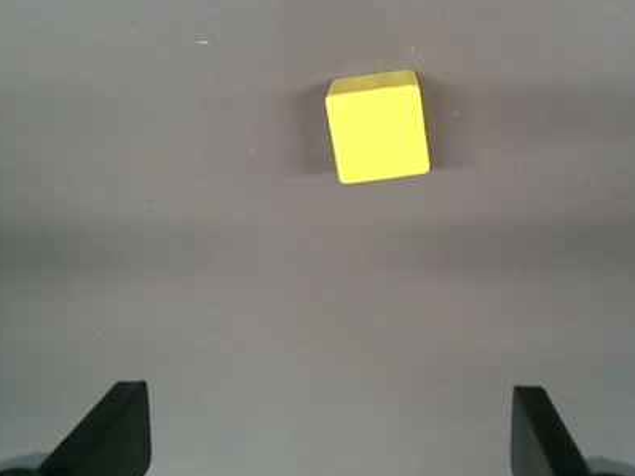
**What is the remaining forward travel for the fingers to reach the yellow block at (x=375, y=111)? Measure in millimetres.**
Around 166 millimetres to go.

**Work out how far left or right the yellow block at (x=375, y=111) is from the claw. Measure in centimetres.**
Should be 1.2 centimetres right.

